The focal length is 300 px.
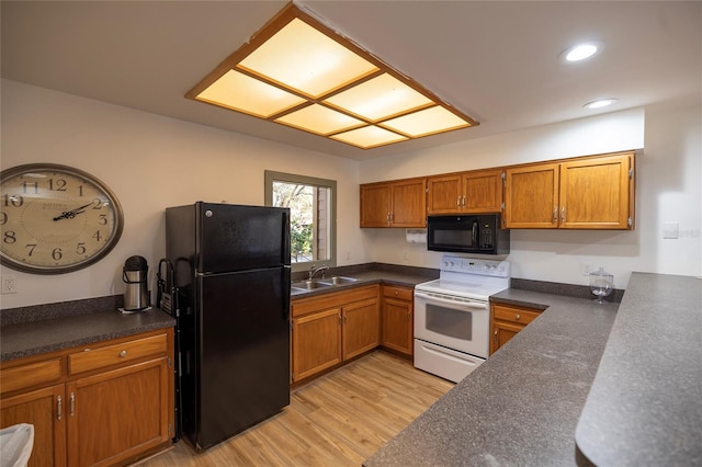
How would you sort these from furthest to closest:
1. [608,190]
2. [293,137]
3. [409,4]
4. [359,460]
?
1. [293,137]
2. [608,190]
3. [359,460]
4. [409,4]

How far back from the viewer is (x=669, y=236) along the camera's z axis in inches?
94.5

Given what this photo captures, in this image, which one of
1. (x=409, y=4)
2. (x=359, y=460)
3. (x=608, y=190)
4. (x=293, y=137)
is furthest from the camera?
(x=293, y=137)

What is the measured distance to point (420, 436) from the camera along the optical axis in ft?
2.92

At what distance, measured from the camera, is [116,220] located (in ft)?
7.40

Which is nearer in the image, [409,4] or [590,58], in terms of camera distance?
[409,4]

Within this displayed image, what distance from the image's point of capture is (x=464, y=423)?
3.11 feet

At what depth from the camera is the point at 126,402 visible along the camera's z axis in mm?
1863

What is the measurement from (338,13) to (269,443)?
265 centimetres

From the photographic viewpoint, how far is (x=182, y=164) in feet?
8.52

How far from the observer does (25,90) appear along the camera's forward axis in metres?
1.93

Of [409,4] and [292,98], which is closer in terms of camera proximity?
[409,4]

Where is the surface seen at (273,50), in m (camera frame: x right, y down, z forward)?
(-0.40, -0.94, 1.55)

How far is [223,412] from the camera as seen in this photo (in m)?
2.12

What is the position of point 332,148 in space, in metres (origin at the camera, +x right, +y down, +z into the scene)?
(-0.21, -0.99, 3.49)

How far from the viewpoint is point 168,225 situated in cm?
243

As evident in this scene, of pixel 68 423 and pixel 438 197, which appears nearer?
pixel 68 423

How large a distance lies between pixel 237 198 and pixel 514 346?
259 cm

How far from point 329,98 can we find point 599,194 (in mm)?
2294

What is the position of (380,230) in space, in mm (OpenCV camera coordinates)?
(418, -39, 4301)

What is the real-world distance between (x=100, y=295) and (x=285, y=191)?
191cm

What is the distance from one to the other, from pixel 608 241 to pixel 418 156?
202cm

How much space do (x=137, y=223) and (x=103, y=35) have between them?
1.37 m
